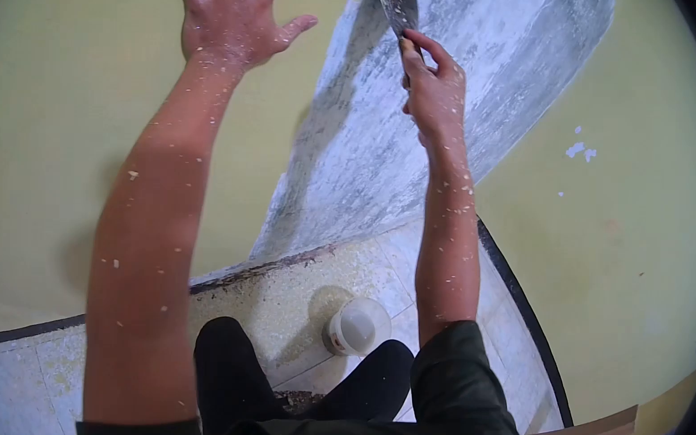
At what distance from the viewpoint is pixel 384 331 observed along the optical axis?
938mm

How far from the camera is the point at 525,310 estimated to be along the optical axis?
5.006 feet

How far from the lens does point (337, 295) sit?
3.541 feet

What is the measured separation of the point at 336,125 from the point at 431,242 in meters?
0.285

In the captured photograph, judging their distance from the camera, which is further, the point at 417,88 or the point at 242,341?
the point at 242,341

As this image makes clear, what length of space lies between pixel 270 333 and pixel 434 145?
85.5 centimetres

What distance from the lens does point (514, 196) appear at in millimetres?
1526

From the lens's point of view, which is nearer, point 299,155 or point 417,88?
point 417,88

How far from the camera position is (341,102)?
0.431 metres

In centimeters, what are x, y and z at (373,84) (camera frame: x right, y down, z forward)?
(4.9, -22.7, 43.2)

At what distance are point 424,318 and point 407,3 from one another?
0.417 metres

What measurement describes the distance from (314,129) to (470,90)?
449 mm

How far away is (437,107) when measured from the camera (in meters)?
0.244

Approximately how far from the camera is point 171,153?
0.514ft

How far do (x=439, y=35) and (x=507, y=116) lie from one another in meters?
0.713

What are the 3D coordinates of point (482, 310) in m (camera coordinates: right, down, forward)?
(0.792, 0.526, 1.381)

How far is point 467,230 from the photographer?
11.36 inches

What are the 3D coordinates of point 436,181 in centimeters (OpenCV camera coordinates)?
(9.7, -3.9, 28.7)

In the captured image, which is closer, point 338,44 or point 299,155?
point 338,44

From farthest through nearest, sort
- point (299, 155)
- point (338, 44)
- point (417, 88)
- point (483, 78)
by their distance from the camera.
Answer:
point (483, 78), point (299, 155), point (338, 44), point (417, 88)

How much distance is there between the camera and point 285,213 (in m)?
0.669

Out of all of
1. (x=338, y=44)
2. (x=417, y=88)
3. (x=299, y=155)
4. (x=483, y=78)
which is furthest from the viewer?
(x=483, y=78)

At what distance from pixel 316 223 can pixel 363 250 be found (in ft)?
1.553
